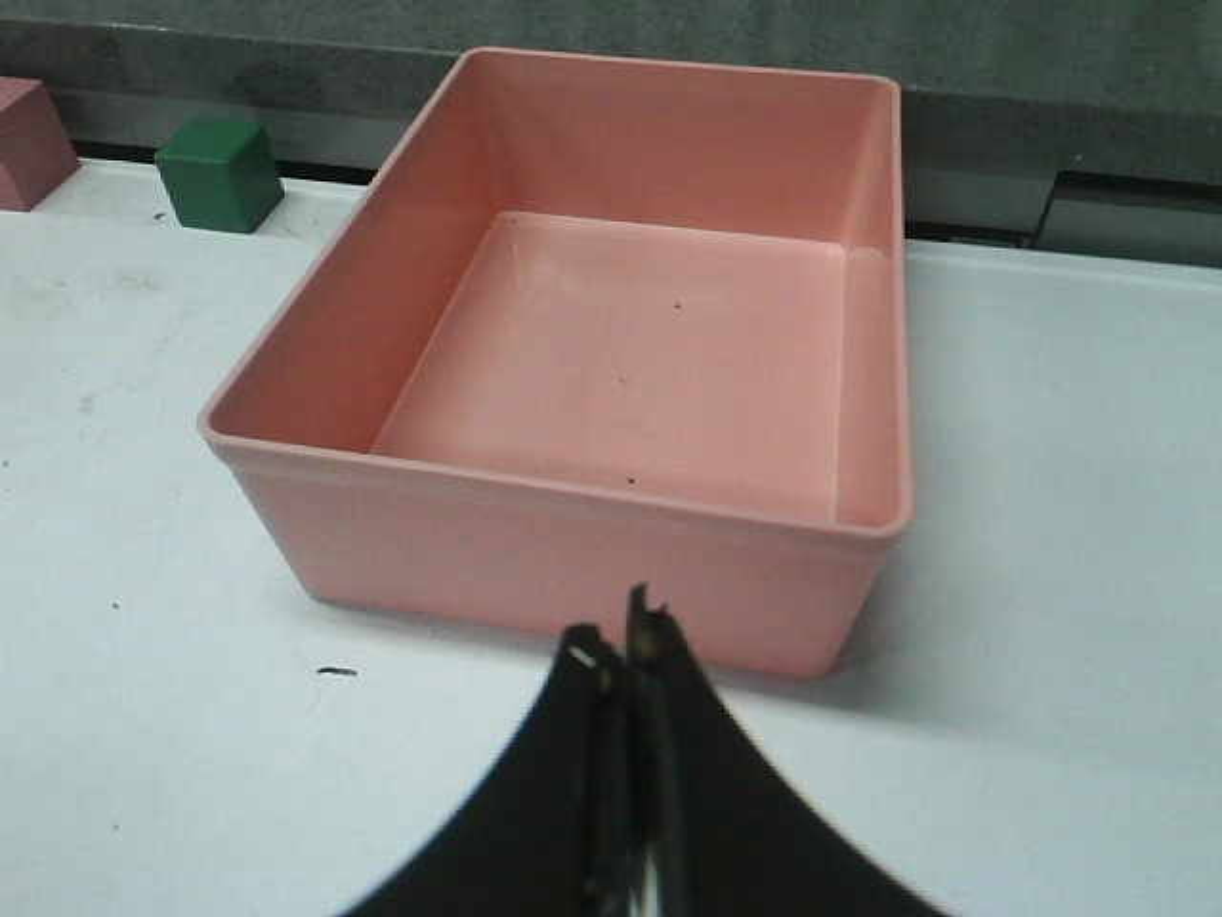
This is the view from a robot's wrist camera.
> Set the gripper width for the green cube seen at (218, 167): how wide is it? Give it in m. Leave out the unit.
0.065
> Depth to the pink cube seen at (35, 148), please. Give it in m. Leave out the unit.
0.603
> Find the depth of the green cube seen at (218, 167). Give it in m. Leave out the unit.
0.554
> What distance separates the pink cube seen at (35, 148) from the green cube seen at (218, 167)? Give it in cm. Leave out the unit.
14.7
